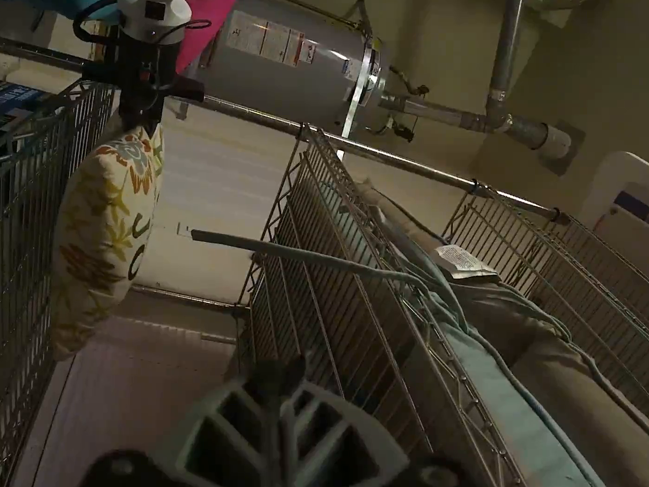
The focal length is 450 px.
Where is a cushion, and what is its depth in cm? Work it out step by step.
Location: (99, 246)
Opposite edges: (55, 231), (143, 250)
Apparent span = sqrt((143 - 55)^2 + (250 - 231)^2) = 90 px
True span ≈ 10.5 cm
Distance = focal length * true span / apparent span = 450 * 10.5 / 90 = 52.5 cm
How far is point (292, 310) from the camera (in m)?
0.696
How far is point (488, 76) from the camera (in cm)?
288.3
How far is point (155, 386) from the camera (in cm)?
96.2
